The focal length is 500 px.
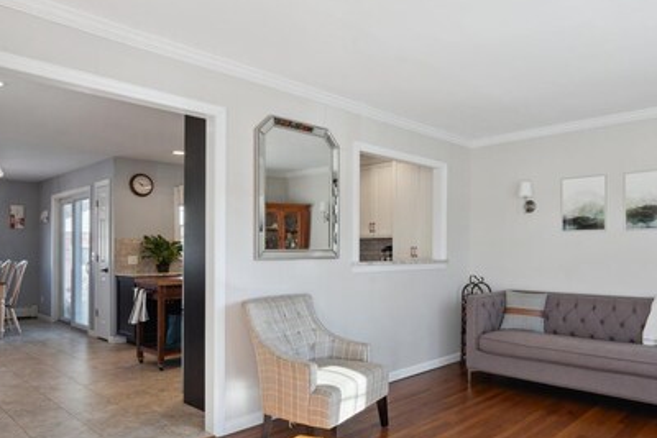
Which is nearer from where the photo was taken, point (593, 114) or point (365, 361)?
point (365, 361)

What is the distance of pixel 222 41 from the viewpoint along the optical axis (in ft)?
10.5

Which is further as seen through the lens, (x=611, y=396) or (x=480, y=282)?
(x=480, y=282)

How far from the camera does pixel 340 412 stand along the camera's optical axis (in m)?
2.90

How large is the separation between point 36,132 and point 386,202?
3.89 meters

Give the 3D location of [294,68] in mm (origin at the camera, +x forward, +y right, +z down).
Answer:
(3603, -209, -1034)

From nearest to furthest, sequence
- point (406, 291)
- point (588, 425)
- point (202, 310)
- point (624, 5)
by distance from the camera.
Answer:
point (624, 5), point (588, 425), point (202, 310), point (406, 291)

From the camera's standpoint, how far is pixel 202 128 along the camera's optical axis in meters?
3.92

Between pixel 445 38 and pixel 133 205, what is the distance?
5.47m

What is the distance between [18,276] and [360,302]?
19.4ft

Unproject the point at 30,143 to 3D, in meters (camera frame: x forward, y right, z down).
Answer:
(6.54, -3.46, -0.87)

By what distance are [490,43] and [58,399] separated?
4.19 m

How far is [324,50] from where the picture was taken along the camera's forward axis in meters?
3.26

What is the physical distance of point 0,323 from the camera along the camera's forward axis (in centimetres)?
753

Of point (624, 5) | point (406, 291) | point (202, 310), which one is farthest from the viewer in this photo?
point (406, 291)

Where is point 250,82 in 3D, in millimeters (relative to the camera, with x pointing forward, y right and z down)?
(3689, -519, -944)

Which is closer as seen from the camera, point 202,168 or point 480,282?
point 202,168

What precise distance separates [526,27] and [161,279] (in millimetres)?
4330

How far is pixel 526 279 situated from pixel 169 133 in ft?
13.5

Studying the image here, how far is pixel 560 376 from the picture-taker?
3.82 meters

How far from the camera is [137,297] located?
551 centimetres

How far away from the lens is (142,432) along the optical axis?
3.47 metres

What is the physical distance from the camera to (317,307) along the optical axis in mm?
4039
